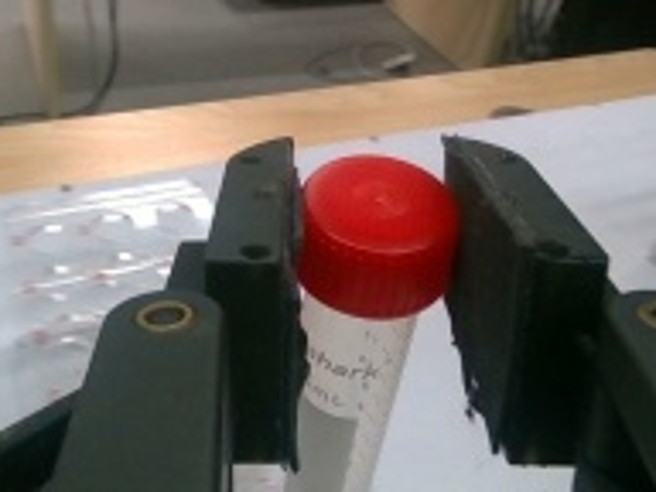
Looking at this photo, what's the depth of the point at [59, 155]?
0.456 meters.

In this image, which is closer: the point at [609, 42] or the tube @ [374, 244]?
The tube @ [374, 244].

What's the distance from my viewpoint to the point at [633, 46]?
1.542 meters.

